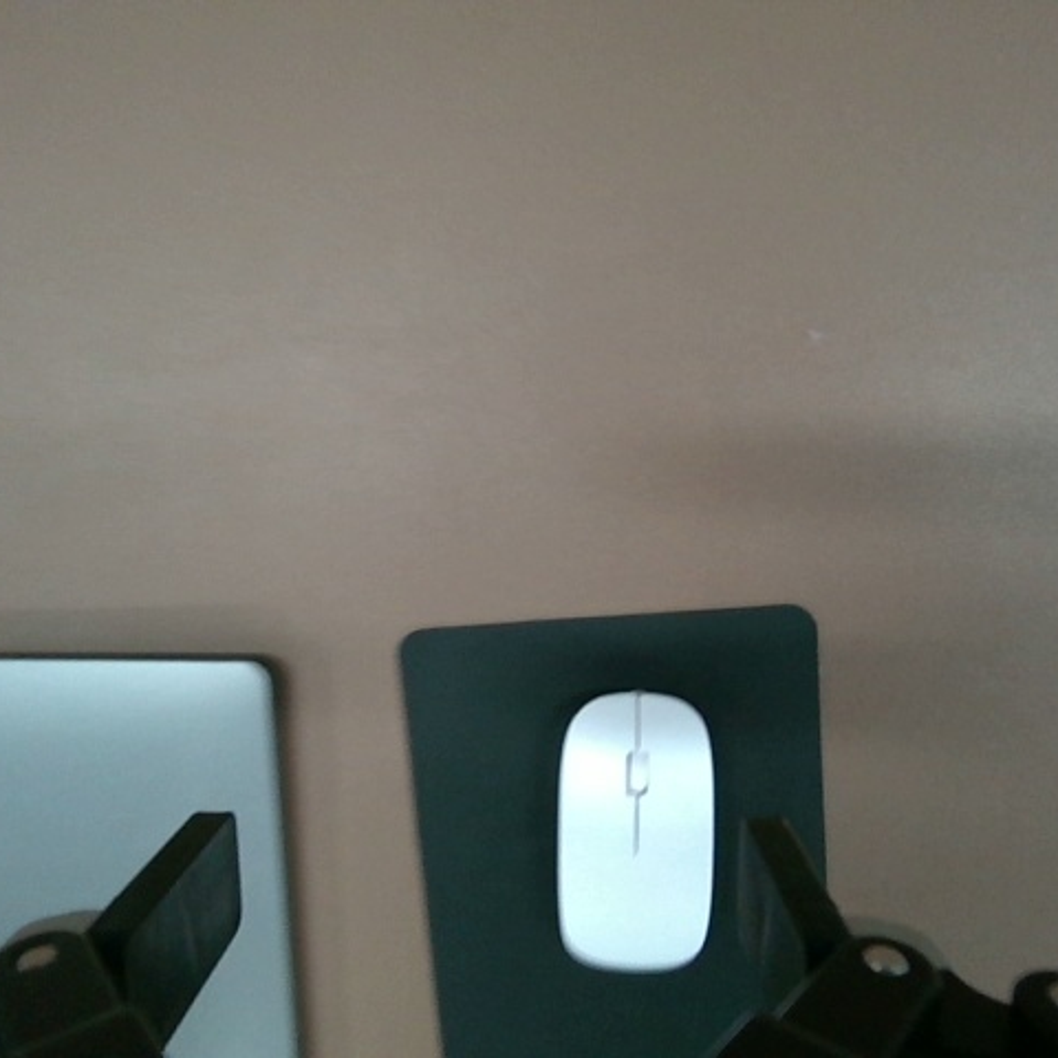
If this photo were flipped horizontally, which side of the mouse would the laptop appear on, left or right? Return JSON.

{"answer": "right"}

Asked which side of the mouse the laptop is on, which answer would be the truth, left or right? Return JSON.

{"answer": "left"}

